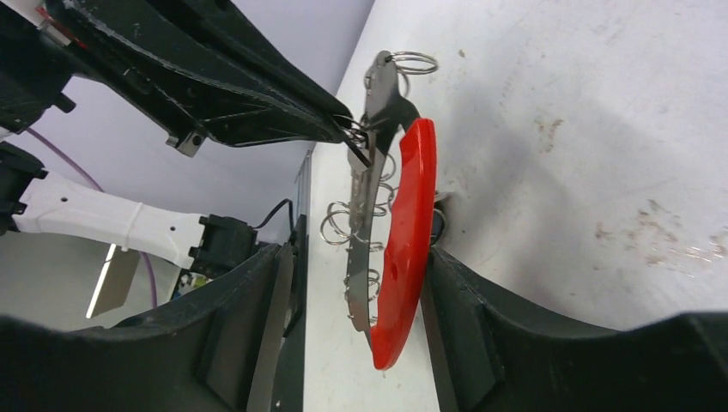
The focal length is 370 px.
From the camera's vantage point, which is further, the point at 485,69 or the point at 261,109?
the point at 485,69

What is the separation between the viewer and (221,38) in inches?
6.65

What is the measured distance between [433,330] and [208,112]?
15.9 cm

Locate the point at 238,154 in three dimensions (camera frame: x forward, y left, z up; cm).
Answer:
(76.6, 25.3, 10.6)

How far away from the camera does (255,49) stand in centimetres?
17.3

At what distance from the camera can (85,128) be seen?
0.705 m

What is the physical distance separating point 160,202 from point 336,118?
0.766m

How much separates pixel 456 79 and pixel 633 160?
0.157 metres

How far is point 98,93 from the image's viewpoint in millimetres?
668

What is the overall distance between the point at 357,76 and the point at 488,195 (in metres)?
0.416

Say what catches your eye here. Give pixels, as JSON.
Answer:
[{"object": "red band", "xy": [409, 215]}]

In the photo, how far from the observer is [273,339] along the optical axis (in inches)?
4.70

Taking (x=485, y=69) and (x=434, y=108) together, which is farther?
(x=434, y=108)

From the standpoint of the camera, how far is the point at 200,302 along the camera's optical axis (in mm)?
85

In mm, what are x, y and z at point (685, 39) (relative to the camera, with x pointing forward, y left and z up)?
(120, -106, 54)

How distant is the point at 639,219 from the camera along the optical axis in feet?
0.389

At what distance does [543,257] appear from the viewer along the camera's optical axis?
0.492ft
